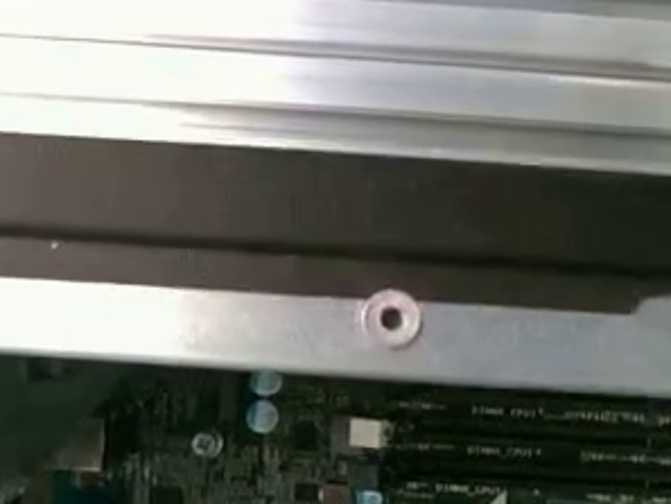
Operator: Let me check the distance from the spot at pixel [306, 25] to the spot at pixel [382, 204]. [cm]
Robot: It comes to 19.0 centimeters.
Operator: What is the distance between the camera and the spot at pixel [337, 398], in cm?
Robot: Close to 22.2 centimeters.
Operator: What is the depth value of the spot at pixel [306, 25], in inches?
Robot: Roughly 10.0 inches from the viewpoint.
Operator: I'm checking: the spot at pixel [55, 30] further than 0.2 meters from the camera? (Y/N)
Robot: Y
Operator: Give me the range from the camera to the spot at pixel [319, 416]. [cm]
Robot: Looks like 22.4 centimeters.
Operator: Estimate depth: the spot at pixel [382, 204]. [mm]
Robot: The spot at pixel [382, 204] sits about 74 millimeters away.
